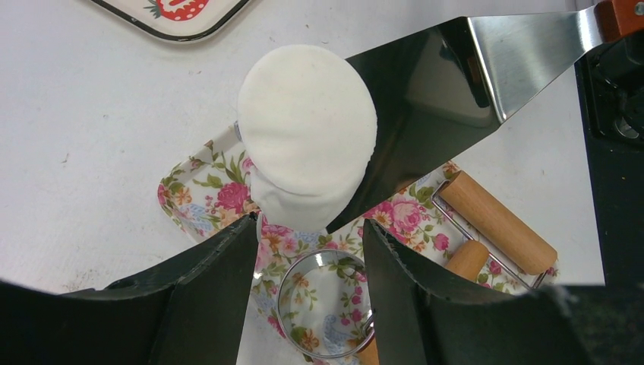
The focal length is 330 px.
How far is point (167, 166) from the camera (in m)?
0.278
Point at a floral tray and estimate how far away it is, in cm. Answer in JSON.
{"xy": [204, 193], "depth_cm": 27.4}
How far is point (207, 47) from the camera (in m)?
0.330
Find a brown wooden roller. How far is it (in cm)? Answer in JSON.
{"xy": [463, 194], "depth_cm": 28.3}
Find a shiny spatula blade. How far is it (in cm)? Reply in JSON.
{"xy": [453, 77], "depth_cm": 18.2}
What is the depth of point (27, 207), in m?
0.248
